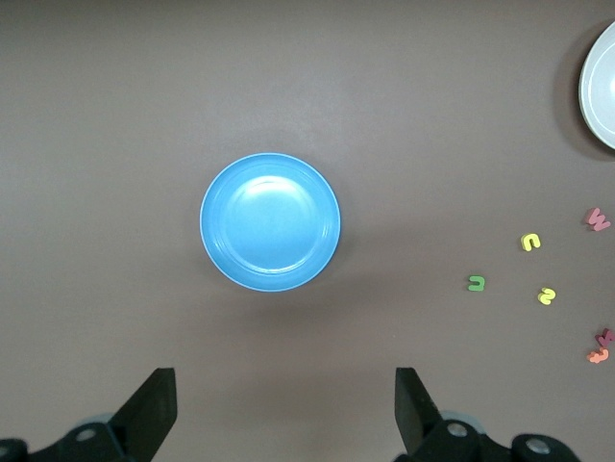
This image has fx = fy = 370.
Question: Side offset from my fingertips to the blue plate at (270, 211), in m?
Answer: left by 0.049 metres

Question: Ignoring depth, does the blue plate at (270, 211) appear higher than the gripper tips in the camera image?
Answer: yes

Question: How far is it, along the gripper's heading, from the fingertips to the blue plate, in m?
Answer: 0.386 metres

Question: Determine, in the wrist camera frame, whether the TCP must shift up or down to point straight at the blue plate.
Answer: up

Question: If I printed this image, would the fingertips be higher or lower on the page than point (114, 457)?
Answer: higher

